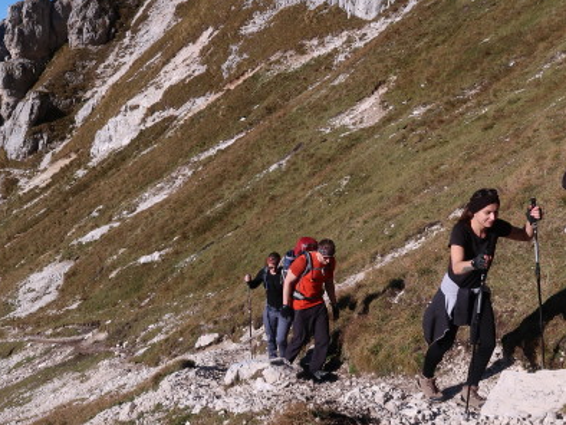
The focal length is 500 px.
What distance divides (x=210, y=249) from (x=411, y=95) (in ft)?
66.7

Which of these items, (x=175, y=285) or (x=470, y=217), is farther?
(x=175, y=285)

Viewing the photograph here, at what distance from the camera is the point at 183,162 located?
183 feet

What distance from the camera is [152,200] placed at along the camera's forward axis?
167 feet

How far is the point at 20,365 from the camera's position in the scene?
3238 centimetres

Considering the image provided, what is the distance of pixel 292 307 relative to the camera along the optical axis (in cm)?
1319

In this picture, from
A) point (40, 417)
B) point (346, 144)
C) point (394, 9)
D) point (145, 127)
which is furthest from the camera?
point (145, 127)

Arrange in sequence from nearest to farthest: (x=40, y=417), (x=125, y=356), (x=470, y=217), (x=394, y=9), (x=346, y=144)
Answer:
(x=470, y=217) < (x=40, y=417) < (x=125, y=356) < (x=346, y=144) < (x=394, y=9)

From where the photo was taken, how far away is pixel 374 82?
45.2 metres

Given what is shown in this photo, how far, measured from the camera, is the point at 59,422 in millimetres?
17759

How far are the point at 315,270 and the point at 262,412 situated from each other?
3462 mm

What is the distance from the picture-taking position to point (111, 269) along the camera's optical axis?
1608 inches

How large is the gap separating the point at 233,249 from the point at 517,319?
920 inches

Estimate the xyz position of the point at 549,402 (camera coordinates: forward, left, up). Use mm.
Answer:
(8528, -4342, -3103)

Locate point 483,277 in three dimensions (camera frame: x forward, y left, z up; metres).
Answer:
(9.13, -3.55, -1.15)

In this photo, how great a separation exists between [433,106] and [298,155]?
11151 millimetres

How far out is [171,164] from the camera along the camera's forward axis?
56.9 metres

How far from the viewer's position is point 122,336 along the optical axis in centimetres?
2962

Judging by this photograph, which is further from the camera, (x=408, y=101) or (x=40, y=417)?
(x=408, y=101)

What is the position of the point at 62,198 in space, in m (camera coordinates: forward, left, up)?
(67.63, 30.59, 1.92)

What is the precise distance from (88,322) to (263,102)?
3445 cm

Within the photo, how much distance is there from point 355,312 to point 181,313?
15680 millimetres

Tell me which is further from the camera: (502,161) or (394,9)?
(394,9)
